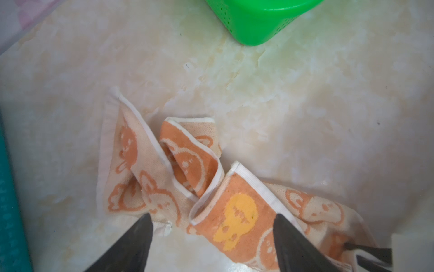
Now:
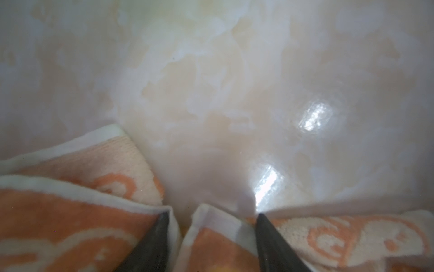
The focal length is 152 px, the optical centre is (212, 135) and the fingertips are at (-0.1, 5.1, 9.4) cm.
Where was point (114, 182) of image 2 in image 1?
[205, 139]
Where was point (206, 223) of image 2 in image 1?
[236, 170]
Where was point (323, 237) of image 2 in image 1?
[293, 193]
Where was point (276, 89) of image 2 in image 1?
[280, 128]
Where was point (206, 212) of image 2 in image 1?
[237, 165]
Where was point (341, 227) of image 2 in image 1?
[302, 192]
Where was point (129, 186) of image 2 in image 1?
[210, 142]
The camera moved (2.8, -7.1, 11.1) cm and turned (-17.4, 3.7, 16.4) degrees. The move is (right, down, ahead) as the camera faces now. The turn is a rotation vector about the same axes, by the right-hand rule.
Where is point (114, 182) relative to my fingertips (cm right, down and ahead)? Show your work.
Same point in image 1: (205, 139)
Lens distortion: small
Without the rotation = (205, 139) rotated by (17.4, -3.7, -16.4) degrees = (189, 96)
Shift in y = 96 - 182 = -86 px
Pixels from centre = 96 - 135 = -39 px
Depth = (focal length · move down - pixels from centre · move ahead) / shift = (152 · (-7.1) - (-39) · 11.1) / (-86) = (-1079.2 - (-432.9)) / (-86) = -646.3 / (-86) = 7.5 cm
Right of the camera = (x - centre x) · depth / focal length = (114 - 212) · 7.5 / 152 = -4.8 cm
Down from the camera = (y - centre y) · depth / focal length = (182 - 135) · 7.5 / 152 = 2.3 cm
Offset = (right, down, depth) - fingertips = (-4.8, 2.3, 7.5) - (-0.1, 5.1, 9.4) = (-4.7, -2.8, -1.9) cm
Is that point where the fingertips would close? no
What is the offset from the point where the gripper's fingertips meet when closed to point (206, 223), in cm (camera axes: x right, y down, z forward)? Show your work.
Same point in image 1: (236, 170)
Lens distortion: small
Without the rotation = (236, 170) rotated by (17.4, -3.7, -16.4) degrees = (228, 117)
Shift in y = 117 - 223 = -106 px
Pixels from centre = 117 - 135 = -18 px
Depth = (focal length · move down - pixels from centre · move ahead) / shift = (152 · (-7.1) - (-18) · 11.1) / (-106) = (-1079.2 - (-199.8)) / (-106) = -879.4 / (-106) = 8.3 cm
Right of the camera ≈ -0.3 cm
Down from the camera ≈ 4.5 cm
Offset = (right, down, depth) - fingertips = (-0.3, 4.5, 8.3) - (-0.1, 5.1, 9.4) = (-0.2, -0.6, -1.1) cm
Is that point where the fingertips would close? maybe
